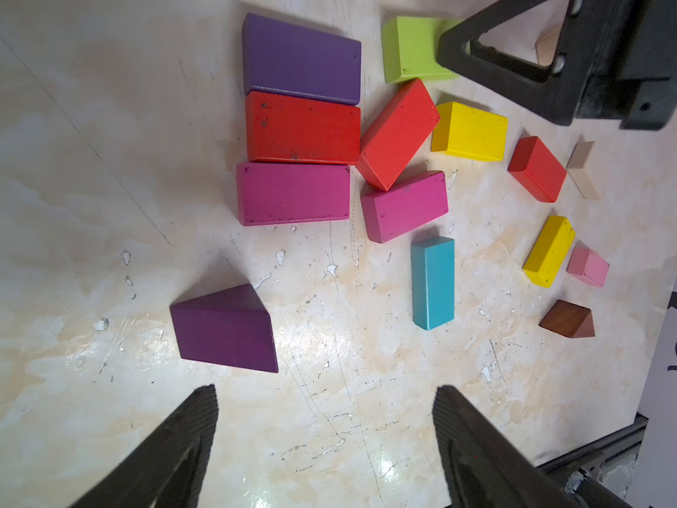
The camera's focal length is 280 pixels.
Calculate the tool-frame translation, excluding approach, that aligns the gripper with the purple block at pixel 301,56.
Left by 9 mm, then up by 102 mm.
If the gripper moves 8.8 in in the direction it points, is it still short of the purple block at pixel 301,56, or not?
No.
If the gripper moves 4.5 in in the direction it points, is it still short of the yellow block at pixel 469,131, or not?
Yes.
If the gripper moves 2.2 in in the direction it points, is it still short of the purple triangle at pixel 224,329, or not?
No.
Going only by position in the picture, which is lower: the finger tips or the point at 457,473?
The point at 457,473.
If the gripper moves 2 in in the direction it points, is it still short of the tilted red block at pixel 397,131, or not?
Yes.
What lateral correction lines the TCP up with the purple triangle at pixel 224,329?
Left by 45 mm.
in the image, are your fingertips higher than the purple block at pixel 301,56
No.
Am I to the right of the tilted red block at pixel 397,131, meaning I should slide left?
No.
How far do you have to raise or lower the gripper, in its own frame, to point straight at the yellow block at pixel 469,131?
Up by 64 mm.
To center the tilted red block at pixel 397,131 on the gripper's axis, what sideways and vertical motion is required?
Right by 47 mm, then up by 68 mm.
